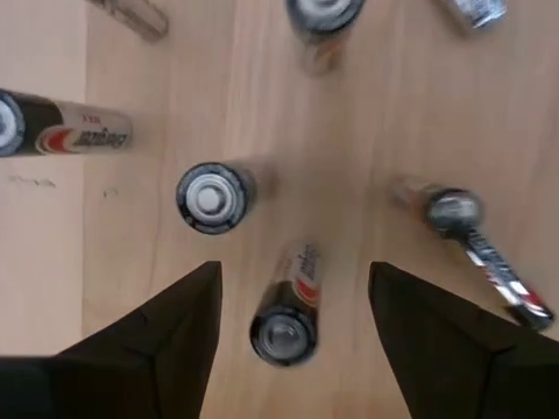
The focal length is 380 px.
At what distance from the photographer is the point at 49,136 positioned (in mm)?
82

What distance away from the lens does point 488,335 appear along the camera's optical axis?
0.212ft

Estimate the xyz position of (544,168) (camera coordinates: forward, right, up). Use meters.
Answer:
(0.113, 0.078, 0.012)

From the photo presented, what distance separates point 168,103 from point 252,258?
57 mm

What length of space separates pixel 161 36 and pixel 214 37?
0.055 feet

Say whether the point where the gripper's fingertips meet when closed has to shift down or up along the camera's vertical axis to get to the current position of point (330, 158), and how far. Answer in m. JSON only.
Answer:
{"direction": "up", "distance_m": 0.036}

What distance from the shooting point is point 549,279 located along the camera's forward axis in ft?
0.386

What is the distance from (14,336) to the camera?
0.139 meters

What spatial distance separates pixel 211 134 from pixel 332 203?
4.4cm

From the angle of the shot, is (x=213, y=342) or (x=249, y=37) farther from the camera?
(x=249, y=37)

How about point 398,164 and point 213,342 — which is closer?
point 213,342

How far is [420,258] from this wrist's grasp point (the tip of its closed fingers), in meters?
0.039

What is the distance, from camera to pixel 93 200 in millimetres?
128

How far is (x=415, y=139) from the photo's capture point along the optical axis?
11.5 centimetres

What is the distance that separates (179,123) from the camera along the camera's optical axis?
12.1 cm

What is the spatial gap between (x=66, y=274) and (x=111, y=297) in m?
0.018

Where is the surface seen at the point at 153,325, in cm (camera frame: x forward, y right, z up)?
(6.6, -2.2, -2.1)

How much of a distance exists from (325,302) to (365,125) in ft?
0.191

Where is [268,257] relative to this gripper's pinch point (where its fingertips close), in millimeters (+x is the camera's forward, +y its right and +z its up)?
(15, -11, 4)

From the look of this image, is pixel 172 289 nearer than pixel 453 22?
Yes

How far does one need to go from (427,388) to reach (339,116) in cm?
7.6

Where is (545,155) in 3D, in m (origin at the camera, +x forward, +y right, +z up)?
(0.112, 0.078, 0.016)

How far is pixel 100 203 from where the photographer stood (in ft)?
0.418

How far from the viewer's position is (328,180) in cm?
11.9

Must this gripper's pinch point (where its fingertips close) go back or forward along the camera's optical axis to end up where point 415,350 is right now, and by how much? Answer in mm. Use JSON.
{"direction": "back", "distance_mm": 27}
